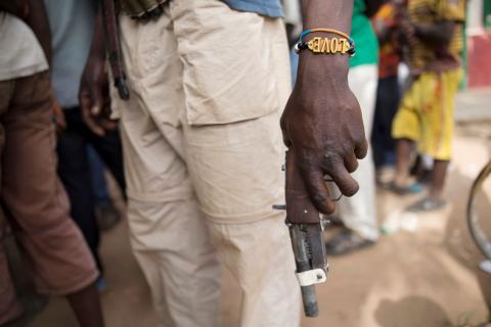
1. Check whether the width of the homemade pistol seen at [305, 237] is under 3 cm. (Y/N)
N
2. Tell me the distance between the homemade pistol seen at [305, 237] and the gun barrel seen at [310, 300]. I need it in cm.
About 9.9 cm, straight-line.
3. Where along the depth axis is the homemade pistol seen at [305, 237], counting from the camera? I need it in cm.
Roughly 99.7 cm.
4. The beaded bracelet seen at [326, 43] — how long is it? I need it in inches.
About 3.2 in.
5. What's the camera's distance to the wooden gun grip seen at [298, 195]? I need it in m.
Around 0.981 m.
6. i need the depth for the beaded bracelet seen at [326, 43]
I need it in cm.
Maybe 95.9 cm.
